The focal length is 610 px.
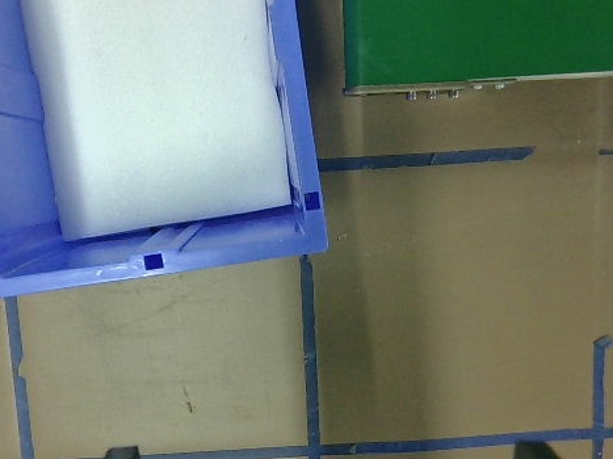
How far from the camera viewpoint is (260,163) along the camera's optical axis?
445mm

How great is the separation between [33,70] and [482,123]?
0.339m

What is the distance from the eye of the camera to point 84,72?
42.8 centimetres

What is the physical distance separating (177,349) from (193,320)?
2.8cm

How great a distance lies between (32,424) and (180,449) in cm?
12.7

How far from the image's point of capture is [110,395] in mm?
500

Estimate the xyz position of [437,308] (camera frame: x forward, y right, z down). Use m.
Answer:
(0.503, 0.107, 0.065)

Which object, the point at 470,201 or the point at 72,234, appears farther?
the point at 470,201

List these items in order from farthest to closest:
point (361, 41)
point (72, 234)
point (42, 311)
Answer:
1. point (42, 311)
2. point (72, 234)
3. point (361, 41)

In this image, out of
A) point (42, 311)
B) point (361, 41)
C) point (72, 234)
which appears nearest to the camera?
point (361, 41)

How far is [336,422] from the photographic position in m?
0.512

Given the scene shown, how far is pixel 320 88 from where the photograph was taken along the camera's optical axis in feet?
1.562

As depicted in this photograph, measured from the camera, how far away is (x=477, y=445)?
521 mm

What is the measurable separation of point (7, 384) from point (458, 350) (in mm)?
378

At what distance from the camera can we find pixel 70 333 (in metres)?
0.492

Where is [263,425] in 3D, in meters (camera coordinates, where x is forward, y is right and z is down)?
(0.510, -0.037, 0.166)

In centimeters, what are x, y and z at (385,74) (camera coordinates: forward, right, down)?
(40.5, 5.2, -10.2)

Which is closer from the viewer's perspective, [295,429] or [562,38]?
[562,38]

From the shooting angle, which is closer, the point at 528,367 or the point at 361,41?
the point at 361,41

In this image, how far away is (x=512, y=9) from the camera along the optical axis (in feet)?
1.327

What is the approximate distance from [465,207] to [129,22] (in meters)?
0.291

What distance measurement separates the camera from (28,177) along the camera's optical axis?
0.400 metres

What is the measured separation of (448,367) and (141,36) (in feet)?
1.165
